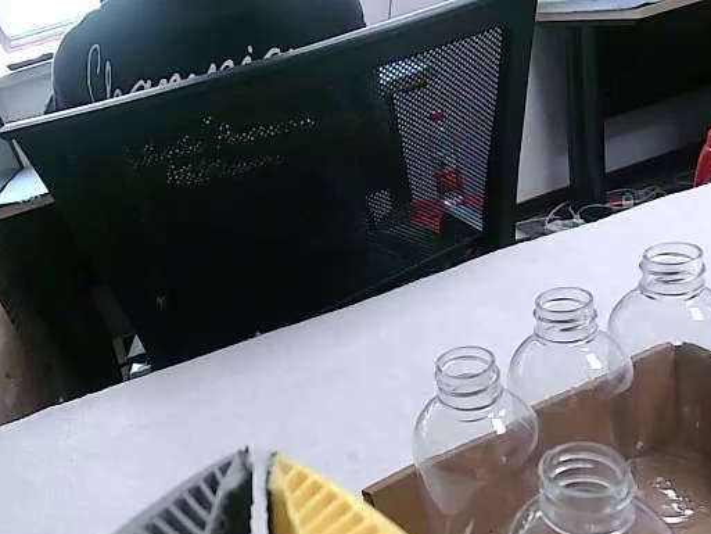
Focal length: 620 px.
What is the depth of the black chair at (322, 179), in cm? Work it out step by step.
Physical span: about 49.8 cm
Edges: (84, 246), (521, 124)
Span in the image = sqrt((521 - 84)^2 + (246 - 124)^2) = 454 px
Depth = focal length * physical span / span in the image = 620 * 49.8 / 454 = 68.0 cm
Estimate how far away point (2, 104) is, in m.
2.54
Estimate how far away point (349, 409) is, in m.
0.40
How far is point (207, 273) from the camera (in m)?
0.72
